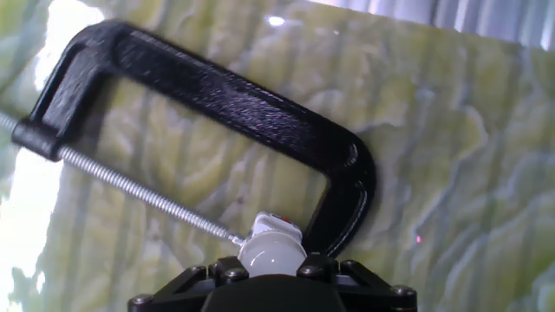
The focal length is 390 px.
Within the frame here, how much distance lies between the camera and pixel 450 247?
0.350 metres

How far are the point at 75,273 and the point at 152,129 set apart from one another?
14.4 centimetres

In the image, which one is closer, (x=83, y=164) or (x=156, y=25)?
(x=83, y=164)

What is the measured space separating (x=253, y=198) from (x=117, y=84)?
0.157m

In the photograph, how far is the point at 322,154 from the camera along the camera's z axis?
1.098ft

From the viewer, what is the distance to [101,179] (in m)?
0.349

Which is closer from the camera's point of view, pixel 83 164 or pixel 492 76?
pixel 83 164

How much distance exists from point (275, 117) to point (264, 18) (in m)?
0.091

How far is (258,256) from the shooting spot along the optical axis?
223mm

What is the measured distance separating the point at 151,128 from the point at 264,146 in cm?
10.1

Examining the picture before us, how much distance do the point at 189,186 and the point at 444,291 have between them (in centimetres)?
24.6

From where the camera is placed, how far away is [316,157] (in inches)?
13.18

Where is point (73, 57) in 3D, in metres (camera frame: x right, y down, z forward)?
(-0.174, -0.080, 0.332)

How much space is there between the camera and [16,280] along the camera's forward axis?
34.9cm

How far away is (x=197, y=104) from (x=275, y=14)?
0.106 metres

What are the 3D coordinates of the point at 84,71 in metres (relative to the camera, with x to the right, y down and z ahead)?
(-0.165, -0.068, 0.332)

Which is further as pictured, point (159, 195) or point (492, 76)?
point (492, 76)

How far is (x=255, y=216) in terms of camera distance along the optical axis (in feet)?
1.149

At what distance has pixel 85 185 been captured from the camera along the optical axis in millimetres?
349

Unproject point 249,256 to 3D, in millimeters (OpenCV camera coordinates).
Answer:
(-18, 60, 226)

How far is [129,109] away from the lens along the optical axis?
1.143 feet
